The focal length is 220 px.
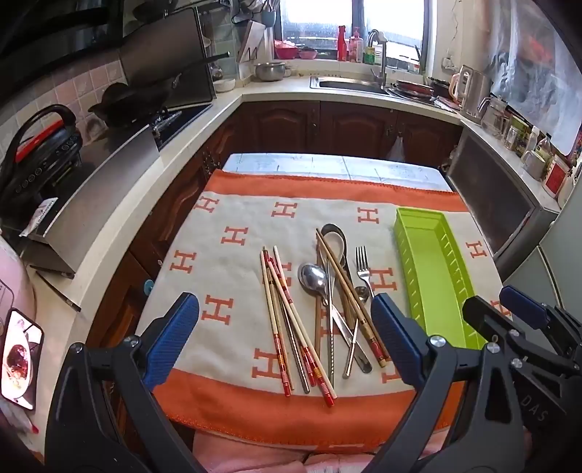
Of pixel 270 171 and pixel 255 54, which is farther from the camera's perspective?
pixel 255 54

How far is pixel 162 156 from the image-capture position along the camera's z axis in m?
0.456

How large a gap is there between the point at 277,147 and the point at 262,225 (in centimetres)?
69.9

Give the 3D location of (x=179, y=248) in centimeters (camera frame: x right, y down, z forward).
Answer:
(-19.4, 3.6, 38.0)

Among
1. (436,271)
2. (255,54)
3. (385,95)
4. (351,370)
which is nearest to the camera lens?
(351,370)

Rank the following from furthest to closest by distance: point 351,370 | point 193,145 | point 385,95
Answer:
point 385,95, point 193,145, point 351,370

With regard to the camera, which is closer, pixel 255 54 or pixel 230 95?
pixel 230 95

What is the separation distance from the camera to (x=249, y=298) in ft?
1.039

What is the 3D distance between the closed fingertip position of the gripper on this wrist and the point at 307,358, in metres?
0.177

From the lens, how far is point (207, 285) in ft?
1.087

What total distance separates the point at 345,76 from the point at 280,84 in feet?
1.631

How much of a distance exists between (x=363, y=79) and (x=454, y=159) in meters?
0.736

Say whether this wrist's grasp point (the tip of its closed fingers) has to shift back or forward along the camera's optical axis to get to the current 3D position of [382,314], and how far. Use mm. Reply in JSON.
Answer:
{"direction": "back", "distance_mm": 40}

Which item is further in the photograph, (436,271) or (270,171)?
(270,171)

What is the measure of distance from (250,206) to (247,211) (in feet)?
0.056

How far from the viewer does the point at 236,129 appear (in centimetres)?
86.7

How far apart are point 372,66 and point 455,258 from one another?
1313mm

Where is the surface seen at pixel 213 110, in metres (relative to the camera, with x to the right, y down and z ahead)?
(-0.250, -0.411, 0.674)

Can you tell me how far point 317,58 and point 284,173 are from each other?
1.128 metres

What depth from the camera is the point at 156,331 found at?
75 mm

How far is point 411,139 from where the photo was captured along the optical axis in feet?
2.881

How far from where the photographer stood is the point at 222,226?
41.9 cm

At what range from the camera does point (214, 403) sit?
0.678ft

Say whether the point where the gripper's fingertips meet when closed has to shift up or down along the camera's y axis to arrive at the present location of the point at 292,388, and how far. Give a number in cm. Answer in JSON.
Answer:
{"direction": "down", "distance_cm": 16.1}

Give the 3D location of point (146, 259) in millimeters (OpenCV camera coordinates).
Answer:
(-286, 63, 396)

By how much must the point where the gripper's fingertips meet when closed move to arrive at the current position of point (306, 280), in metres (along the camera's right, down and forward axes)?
(0.032, 0.043, 0.200)

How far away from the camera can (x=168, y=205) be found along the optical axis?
1.523 feet
